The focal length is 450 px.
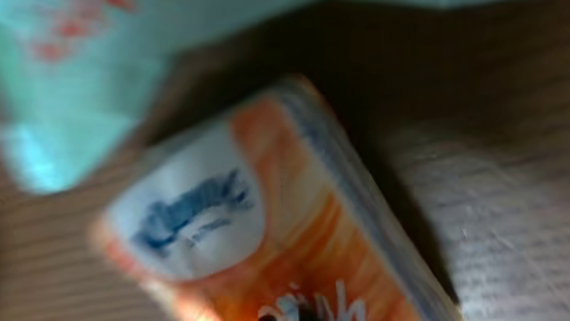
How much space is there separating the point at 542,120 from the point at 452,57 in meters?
0.024

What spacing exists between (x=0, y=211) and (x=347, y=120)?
0.109 metres

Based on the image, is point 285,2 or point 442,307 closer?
point 285,2

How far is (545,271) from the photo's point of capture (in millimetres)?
107

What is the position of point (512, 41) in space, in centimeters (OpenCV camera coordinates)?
(4.7, -2.5, 9.6)

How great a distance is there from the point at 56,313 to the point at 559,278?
0.481 feet

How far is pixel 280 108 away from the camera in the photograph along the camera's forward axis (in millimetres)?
84

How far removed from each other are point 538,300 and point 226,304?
0.077 metres

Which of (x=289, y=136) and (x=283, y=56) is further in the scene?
(x=283, y=56)

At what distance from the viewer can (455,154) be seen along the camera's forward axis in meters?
0.104

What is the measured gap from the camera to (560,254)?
10.6 centimetres

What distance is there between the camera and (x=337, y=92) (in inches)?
4.17

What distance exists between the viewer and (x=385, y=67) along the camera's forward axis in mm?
102

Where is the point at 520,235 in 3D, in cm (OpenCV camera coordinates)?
(5.6, 1.8, 10.6)

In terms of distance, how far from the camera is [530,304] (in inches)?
4.34

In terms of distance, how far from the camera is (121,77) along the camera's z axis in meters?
0.078

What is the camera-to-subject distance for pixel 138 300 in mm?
134

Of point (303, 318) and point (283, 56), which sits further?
point (283, 56)

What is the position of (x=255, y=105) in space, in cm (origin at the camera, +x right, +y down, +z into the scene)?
(-0.5, -1.0, 8.5)

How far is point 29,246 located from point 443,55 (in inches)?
5.10
